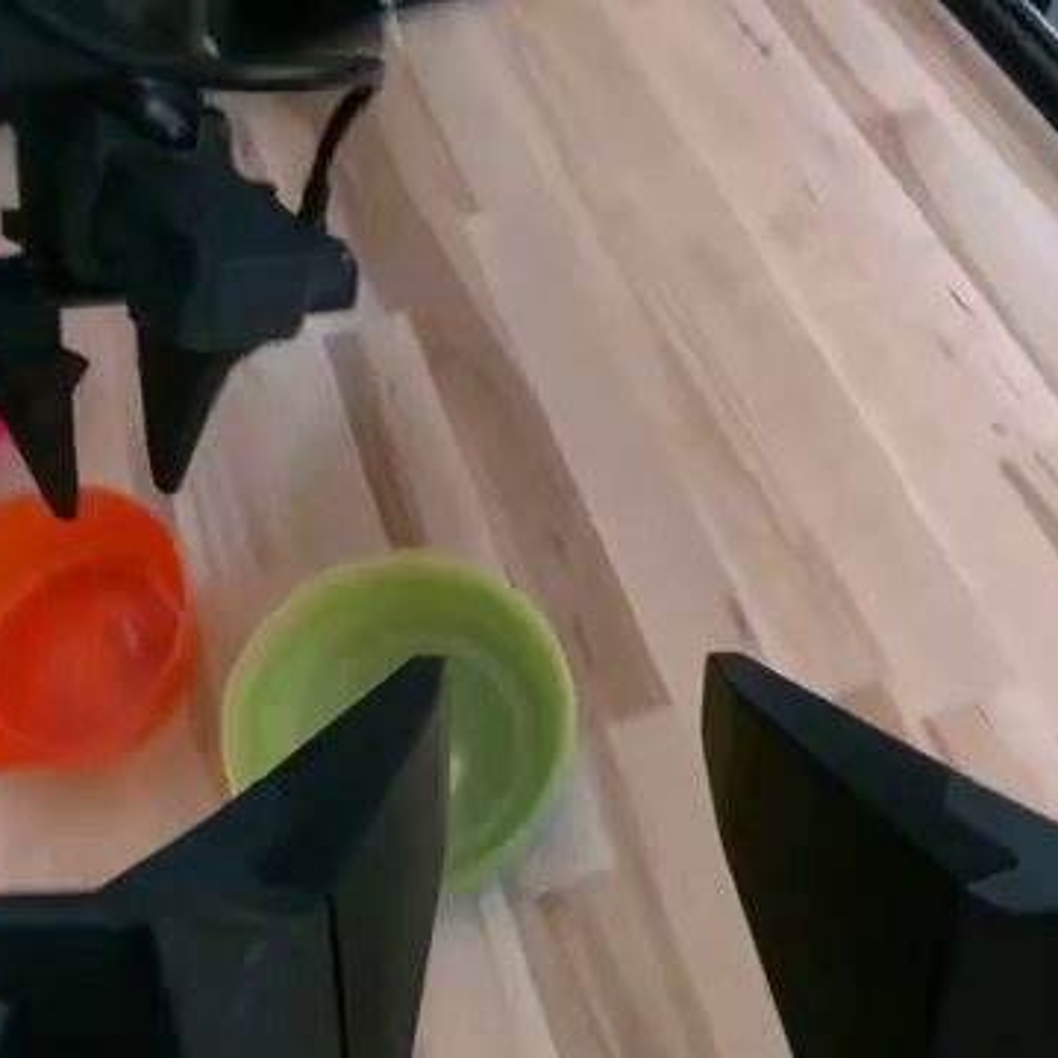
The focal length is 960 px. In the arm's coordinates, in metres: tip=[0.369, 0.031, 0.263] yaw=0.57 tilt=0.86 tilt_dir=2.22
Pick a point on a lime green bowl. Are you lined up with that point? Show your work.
Lime green bowl: at (398, 606)
Going straight down, the gripper lands at: (590, 940)
Gap right in the picture ≈ -0.069 m
Gap up in the picture ≈ 0.113 m
Picture right, in the arm's axes = (cos(yaw), sin(yaw)) = (cos(0.57), sin(0.57)) = (0.842, 0.540)
Picture up, in the arm's axes = (-sin(yaw), cos(yaw)) = (-0.540, 0.842)
Move = gap right × picture right + gap up × picture up = -0.069 × (0.842, 0.540) + 0.113 × (-0.540, 0.842) = (-0.119, 0.058) m
New position = tip + move = (0.369, 0.031) + (-0.119, 0.058) = (0.250, 0.089) m
Distance to move = √((-0.119)² + 0.058²) = 0.132 m
Lined up (within 0.02 m)? 0.132 ≥ 0.02, so no
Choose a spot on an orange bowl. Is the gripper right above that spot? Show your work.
Orange bowl: at (45, 627)
Going straight down, the gripper lands at: (590, 940)
Gap right in the picture ≈ -0.231 m
Gap up in the picture ≈ 0.125 m
Picture right, in the arm's axes = (cos(yaw), sin(yaw)) = (cos(0.57), sin(0.57)) = (0.842, 0.540)
Picture up, in the arm's axes = (-sin(yaw), cos(yaw)) = (-0.540, 0.842)
Move = gap right × picture right + gap up × picture up = -0.231 × (0.842, 0.540) + 0.125 × (-0.540, 0.842) = (-0.262, -0.019) m
New position = tip + move = (0.369, 0.031) + (-0.262, -0.019) = (0.107, 0.012) m
Distance to move = √((-0.262)² + (-0.019)²) = 0.263 m
Lined up (within 0.02 m)? 0.263 ≥ 0.02, so no
